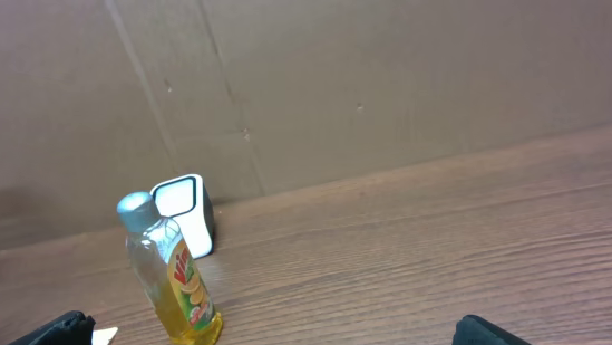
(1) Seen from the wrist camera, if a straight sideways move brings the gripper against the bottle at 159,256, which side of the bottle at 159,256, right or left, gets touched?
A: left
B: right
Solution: B
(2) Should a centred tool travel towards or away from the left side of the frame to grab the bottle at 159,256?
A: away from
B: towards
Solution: B
